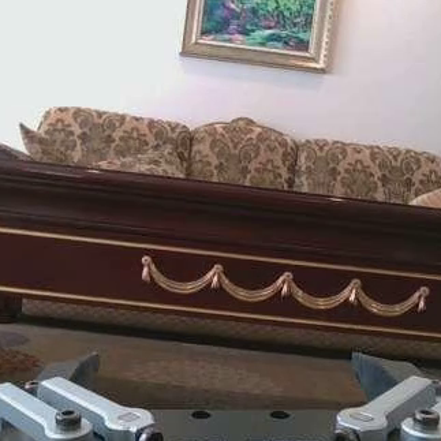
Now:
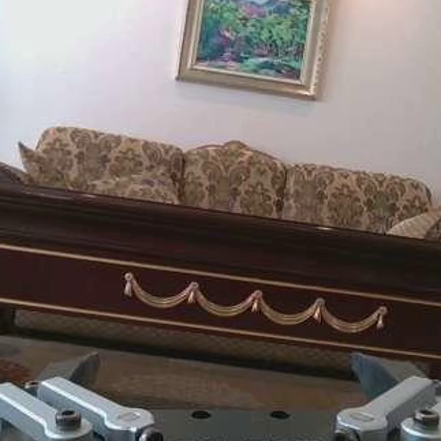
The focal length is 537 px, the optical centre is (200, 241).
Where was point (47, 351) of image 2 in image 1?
[57, 339]
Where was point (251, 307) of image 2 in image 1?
[281, 291]
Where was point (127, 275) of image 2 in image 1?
[144, 258]
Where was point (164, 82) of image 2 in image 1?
[168, 58]
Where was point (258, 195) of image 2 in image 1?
[269, 173]
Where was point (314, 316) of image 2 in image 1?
[350, 298]
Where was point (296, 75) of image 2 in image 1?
[305, 47]
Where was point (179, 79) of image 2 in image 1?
[183, 55]
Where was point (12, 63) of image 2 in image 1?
[10, 42]
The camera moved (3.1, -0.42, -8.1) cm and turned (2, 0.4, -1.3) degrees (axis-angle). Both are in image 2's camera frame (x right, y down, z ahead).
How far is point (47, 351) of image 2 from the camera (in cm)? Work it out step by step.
Match in image 1: (57, 339)
Lens distortion: small
Corrected for the turn = (57, 339) rotated by (-2, -0.4, 1.3) degrees = (50, 355)
Parallax in y = 355 - 351 = 4 px, too small to triangulate
Depth by eye ~ 188.1 cm
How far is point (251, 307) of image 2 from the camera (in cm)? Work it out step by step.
Match in image 1: (281, 291)
Lens distortion: small
Corrected for the turn = (281, 291) rotated by (-2, -0.4, 1.3) degrees = (276, 312)
Parallax in x = 276 - 251 = 25 px
Pixels from centre = 276 - 200 = 76 px
Depth = (focal length * move right - pixels from centre * move ahead) / parallax = (537 * 3.1 - 76 * (-8.1)) / 25 = (1664.7 - (-615.6)) / 25 = 2280.3 / 25 = 91.2 cm
